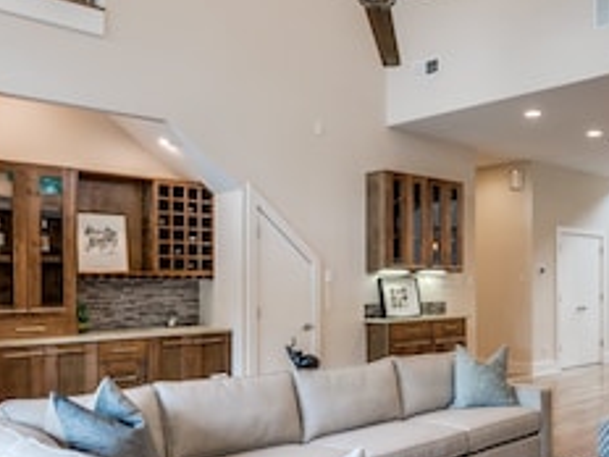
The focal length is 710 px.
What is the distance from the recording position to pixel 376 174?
278 inches

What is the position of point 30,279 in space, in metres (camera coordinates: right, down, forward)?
(-2.06, 0.43, 6.03)

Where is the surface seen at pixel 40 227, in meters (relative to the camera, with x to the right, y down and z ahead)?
(-2.00, 0.03, 6.15)

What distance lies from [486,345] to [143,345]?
5.23 metres

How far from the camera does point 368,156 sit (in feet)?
23.4

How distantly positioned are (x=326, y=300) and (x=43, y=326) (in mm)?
2327

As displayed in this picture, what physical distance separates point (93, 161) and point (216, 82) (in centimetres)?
126

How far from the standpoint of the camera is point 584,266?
9.91 metres

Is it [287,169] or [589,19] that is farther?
[287,169]

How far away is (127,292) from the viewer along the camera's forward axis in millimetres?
6635

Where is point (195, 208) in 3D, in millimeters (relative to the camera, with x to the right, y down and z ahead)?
(-937, -150, 6945)

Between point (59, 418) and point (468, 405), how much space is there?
97.2 inches

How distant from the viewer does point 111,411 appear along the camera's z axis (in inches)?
117

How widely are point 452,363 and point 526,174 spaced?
17.2 ft

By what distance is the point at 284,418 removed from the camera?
3.77 metres

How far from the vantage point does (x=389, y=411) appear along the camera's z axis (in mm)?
4123

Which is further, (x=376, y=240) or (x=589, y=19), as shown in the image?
(x=376, y=240)

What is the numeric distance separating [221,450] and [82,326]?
3129mm

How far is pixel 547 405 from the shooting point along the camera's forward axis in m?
4.31

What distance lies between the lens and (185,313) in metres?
6.92

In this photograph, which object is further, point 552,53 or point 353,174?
point 353,174
